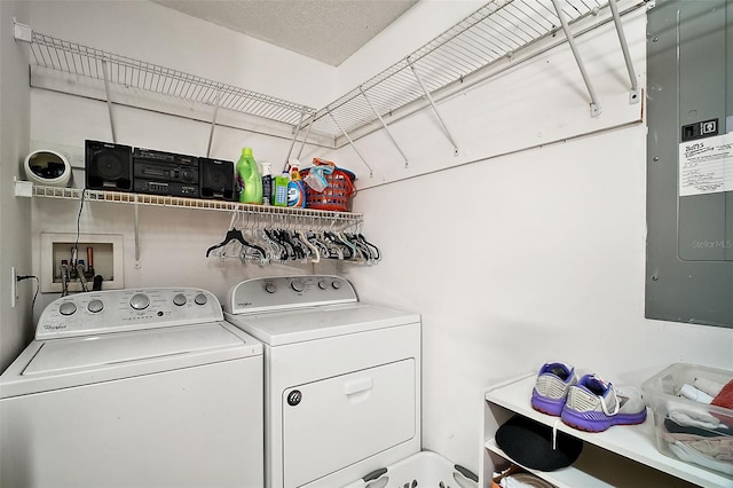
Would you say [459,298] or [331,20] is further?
[331,20]

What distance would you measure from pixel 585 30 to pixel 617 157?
0.48 m

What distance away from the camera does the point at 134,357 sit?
1.04m

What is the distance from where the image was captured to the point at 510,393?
104 centimetres

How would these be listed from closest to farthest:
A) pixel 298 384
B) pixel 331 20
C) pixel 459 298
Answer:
pixel 298 384
pixel 459 298
pixel 331 20

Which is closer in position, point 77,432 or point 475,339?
point 77,432

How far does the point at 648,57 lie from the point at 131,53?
7.43ft

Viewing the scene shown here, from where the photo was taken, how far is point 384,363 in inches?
60.9

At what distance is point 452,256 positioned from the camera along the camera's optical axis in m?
1.59

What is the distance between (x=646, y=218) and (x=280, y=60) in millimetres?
2225

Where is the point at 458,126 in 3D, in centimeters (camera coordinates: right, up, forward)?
(45, 57, 158)

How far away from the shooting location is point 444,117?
5.43ft

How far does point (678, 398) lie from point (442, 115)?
140 centimetres

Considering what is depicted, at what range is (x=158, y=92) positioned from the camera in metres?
1.81

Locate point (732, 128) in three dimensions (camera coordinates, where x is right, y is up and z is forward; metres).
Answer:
(0.96, 0.30, 0.86)

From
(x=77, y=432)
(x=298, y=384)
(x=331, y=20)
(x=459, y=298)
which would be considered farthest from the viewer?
(x=331, y=20)

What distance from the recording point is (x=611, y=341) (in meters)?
1.06

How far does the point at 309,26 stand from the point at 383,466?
2454 mm

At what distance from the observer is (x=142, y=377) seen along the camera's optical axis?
1009 millimetres

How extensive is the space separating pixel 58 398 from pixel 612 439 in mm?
1446

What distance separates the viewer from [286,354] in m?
1.26

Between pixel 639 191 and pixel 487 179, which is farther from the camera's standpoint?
pixel 487 179

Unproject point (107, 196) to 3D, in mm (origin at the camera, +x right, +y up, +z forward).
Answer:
(-1100, 201, 1387)
